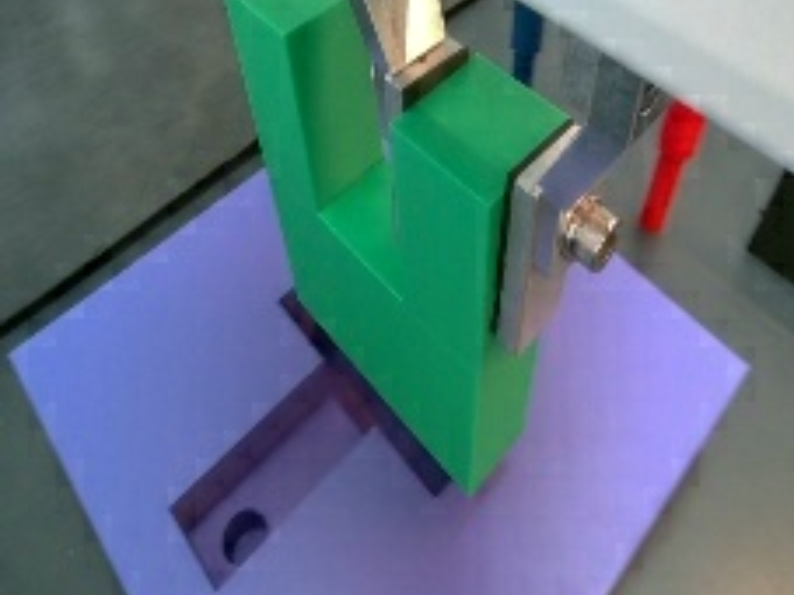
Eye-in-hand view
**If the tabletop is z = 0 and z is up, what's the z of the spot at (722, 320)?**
0.0 centimetres.

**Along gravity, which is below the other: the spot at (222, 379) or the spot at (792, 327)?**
The spot at (792, 327).

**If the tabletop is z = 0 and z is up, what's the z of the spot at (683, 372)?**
5.4 centimetres.

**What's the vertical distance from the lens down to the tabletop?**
24.4 centimetres.

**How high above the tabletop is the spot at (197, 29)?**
5.5 centimetres.

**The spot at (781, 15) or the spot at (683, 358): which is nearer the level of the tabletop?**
The spot at (683, 358).

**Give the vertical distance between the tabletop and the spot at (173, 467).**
5.4 centimetres.

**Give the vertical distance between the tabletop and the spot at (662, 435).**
5.4 centimetres.

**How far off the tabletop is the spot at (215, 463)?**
5.3 centimetres.

